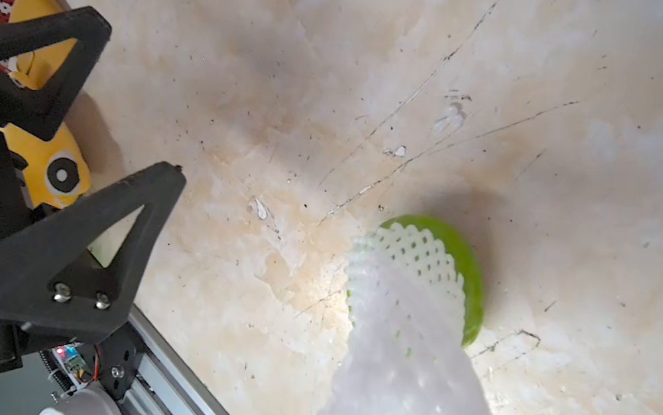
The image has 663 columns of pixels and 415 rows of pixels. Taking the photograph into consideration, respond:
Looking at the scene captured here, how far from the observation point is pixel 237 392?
0.356 metres

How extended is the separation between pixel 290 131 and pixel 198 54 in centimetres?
11.4

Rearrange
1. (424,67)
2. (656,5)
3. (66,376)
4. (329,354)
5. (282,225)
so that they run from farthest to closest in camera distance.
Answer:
(66,376) > (282,225) > (329,354) > (424,67) > (656,5)

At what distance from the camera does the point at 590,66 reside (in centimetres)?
23.9

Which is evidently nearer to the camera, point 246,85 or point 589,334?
point 589,334

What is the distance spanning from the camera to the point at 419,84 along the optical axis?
28.3 cm

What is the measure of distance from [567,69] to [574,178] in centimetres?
5.3

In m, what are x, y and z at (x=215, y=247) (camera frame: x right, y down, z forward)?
(-0.098, 0.032, 0.369)

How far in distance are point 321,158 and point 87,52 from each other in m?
0.151

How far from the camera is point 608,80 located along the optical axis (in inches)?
9.24

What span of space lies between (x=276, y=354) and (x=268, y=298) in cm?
4.1

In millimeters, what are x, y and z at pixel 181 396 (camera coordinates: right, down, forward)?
(-137, 162, 391)

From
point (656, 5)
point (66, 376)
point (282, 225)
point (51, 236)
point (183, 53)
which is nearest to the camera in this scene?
point (51, 236)

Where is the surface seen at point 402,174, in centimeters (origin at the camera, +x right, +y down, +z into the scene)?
(4.4, -1.8, 28.8)

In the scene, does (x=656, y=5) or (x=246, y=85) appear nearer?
(x=656, y=5)

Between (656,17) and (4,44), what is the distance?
0.999 ft

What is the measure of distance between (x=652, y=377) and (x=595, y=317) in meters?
0.036

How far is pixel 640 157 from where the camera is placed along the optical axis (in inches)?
8.92

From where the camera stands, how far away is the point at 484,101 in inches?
10.40

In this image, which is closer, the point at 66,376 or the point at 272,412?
the point at 272,412

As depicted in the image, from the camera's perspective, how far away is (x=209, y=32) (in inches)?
14.68

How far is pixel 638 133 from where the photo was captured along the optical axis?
22.7 cm

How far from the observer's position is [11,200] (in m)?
0.208
